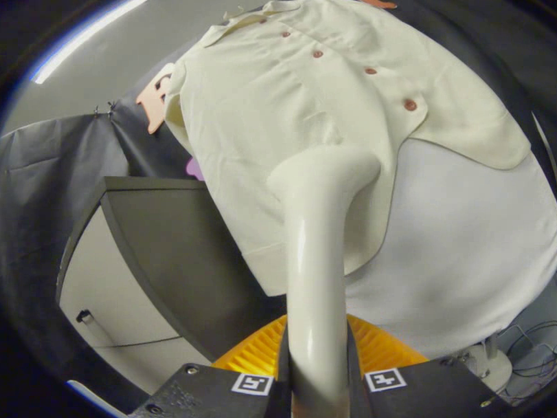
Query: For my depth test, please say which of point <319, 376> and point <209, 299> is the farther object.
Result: point <209, 299>
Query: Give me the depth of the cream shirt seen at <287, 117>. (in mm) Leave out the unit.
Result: 239
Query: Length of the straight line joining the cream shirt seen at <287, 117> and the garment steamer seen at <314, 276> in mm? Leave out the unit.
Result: 205
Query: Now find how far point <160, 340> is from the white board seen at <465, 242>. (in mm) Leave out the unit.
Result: 321
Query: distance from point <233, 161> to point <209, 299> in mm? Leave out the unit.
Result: 173
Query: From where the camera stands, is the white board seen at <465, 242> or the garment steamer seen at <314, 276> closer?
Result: garment steamer
